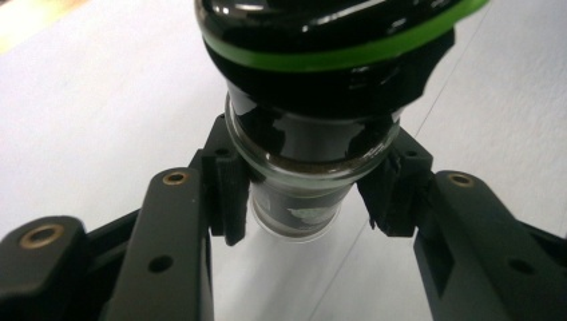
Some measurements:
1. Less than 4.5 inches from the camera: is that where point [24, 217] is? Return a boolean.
False
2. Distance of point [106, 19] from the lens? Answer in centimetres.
Looks like 24.8 centimetres.
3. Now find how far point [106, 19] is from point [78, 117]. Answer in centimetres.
It's about 10.3 centimetres.
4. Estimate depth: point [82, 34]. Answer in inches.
Close to 9.4 inches.
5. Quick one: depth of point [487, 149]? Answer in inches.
7.4 inches or so.
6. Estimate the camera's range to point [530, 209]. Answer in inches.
Roughly 6.6 inches.
